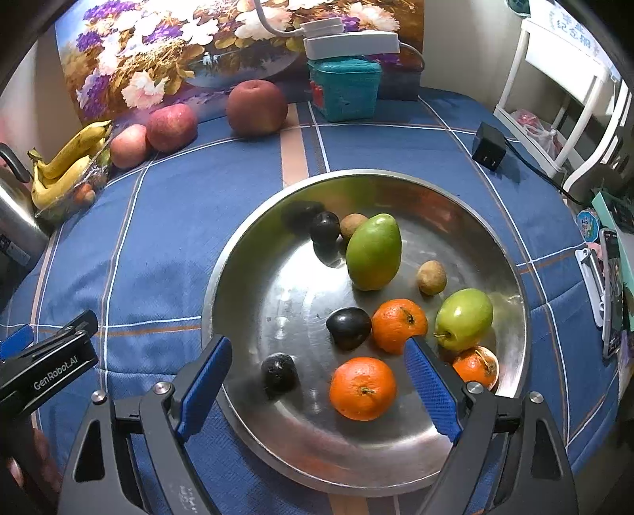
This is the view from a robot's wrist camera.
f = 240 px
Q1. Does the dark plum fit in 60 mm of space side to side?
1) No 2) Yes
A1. 2)

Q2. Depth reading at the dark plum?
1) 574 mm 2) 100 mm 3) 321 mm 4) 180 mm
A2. 4)

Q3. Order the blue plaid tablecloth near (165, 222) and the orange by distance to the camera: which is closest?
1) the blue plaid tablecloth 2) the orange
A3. 2)

